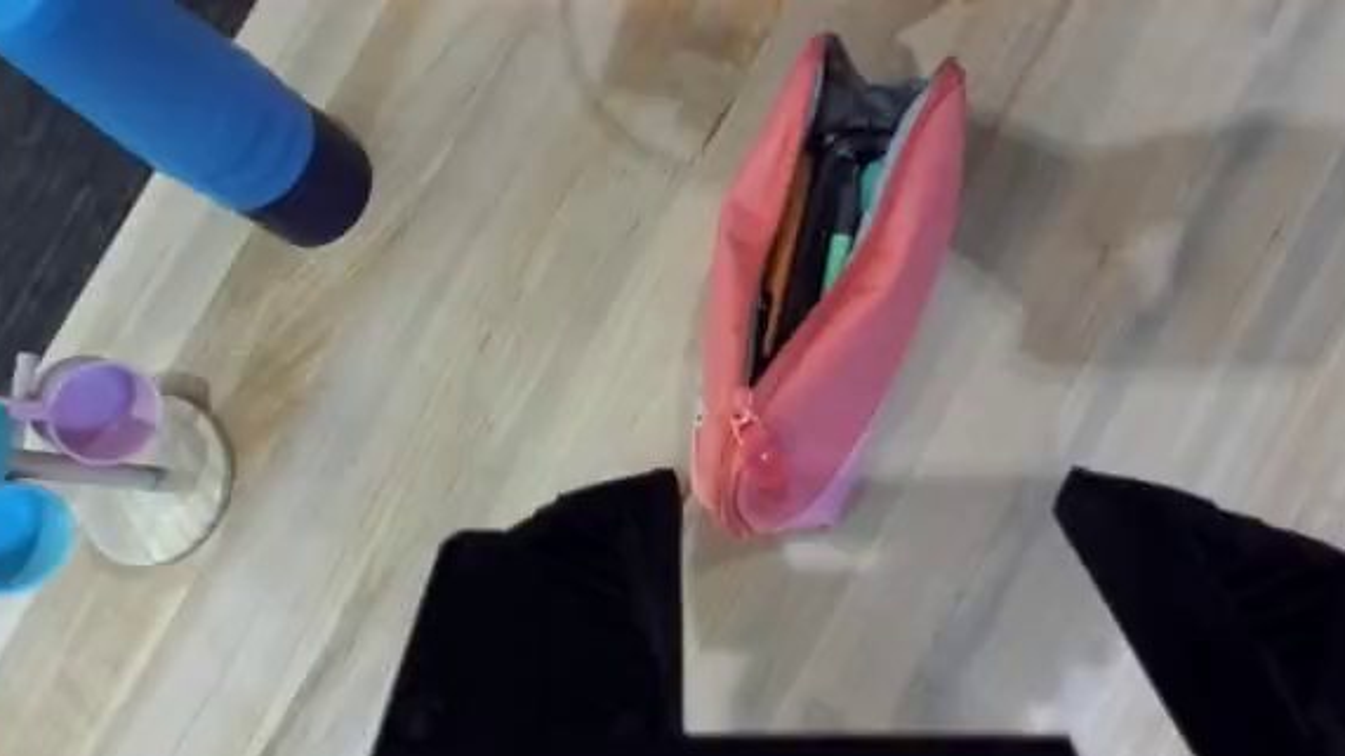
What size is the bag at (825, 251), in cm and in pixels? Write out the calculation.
True size ≈ 22.2 cm
Edges: (725, 525), (886, 87)
Size in pixels = √((886 − 725)² + (525 − 87)²) = 467 px
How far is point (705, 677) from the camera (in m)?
0.430
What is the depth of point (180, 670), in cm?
48.8
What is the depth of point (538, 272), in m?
0.480
